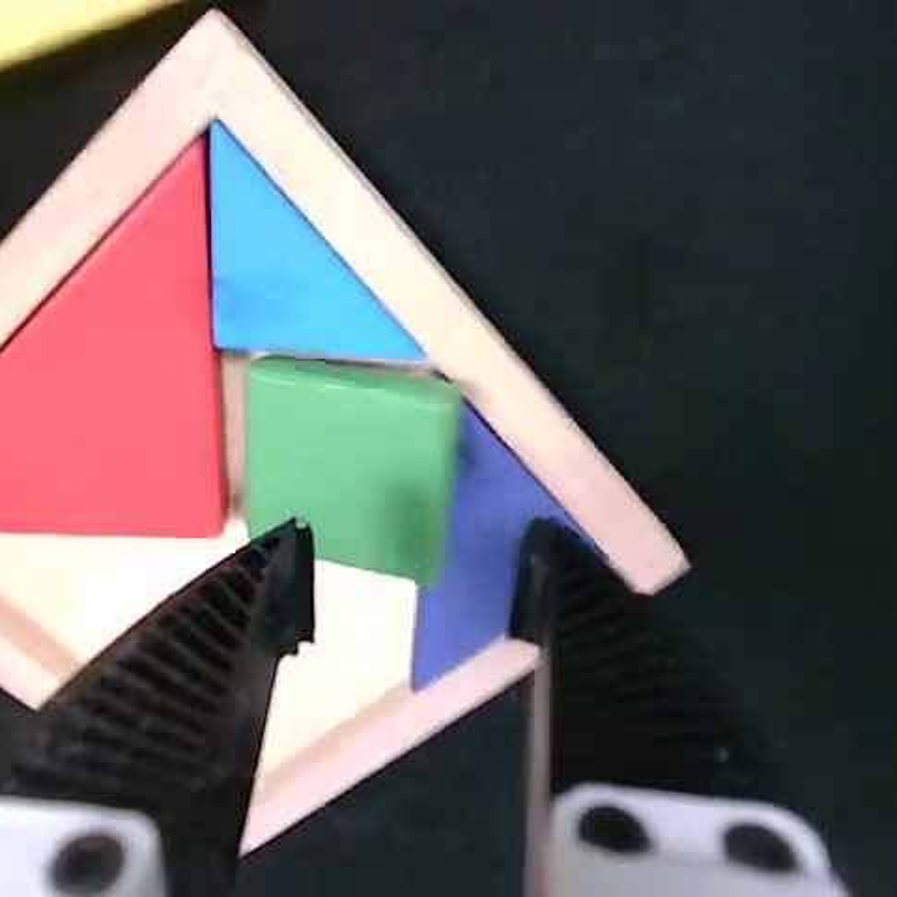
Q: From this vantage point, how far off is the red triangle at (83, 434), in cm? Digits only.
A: 15.1
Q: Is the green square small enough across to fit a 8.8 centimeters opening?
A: Yes
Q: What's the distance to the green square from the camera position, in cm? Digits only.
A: 14.5
